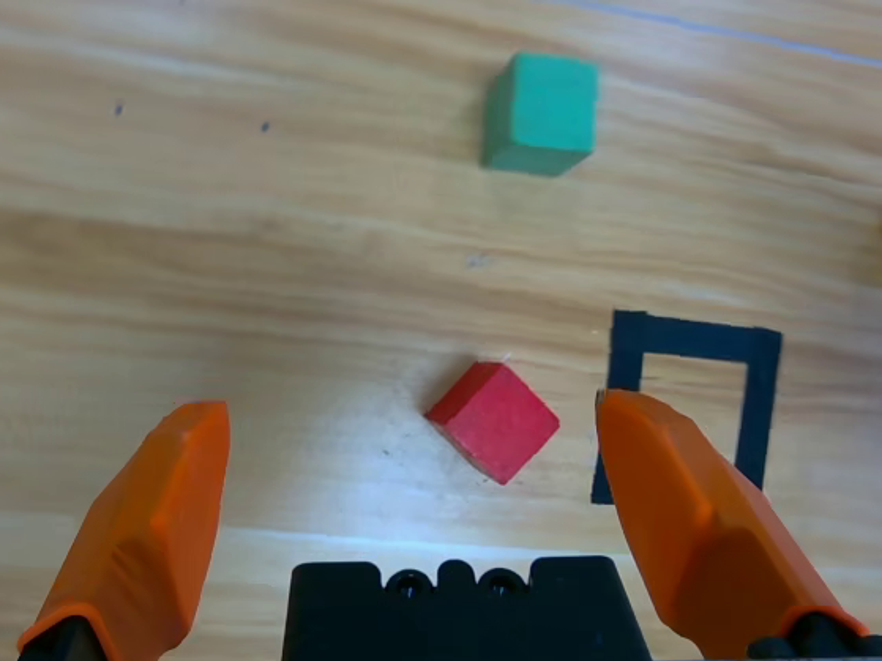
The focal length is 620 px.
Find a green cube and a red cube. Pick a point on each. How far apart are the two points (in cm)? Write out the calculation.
Green cube: pixel (543, 111), depth ≈ 27.3 cm
Red cube: pixel (491, 420), depth ≈ 27.6 cm
Gap across the image ≈ 13.9 cm
Depth gap = 27.6 - 27.3 = 0.3 cm
Total distance = √(gap across the image² + depth gap²) = √(13.9² + 0.3²) = 13.9 cm
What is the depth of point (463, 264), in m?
0.313
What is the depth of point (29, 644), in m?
0.083
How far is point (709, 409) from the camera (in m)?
0.337
